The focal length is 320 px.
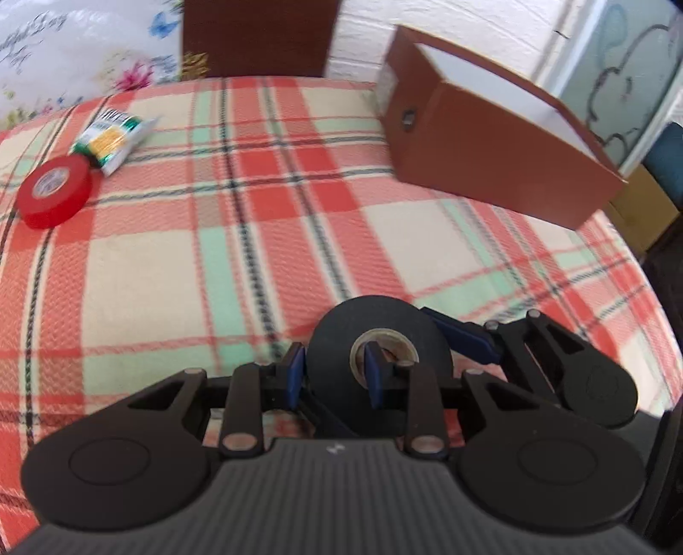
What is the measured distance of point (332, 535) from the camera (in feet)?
0.123

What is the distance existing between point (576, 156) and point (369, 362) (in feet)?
0.941

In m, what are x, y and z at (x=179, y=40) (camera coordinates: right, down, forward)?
(-0.194, -0.296, 0.283)

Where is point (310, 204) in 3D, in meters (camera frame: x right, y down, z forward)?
(-0.017, -0.053, 0.235)

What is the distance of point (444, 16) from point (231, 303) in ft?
1.792

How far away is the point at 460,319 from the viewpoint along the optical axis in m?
0.202

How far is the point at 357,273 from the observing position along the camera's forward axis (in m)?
0.207

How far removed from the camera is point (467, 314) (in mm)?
205

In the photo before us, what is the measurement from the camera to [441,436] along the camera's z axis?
0.061 meters

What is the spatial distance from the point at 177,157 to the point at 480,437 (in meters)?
0.279

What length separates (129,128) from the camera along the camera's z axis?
0.206 m

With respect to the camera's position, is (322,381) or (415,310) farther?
(415,310)

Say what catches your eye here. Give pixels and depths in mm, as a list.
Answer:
- brown box (491,145): 232 mm
- black tape roll (377,311): 160 mm

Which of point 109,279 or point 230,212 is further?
point 230,212

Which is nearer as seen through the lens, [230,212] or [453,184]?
[230,212]

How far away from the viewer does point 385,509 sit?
4.2 centimetres

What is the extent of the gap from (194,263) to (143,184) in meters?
0.097

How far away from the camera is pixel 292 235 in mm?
214
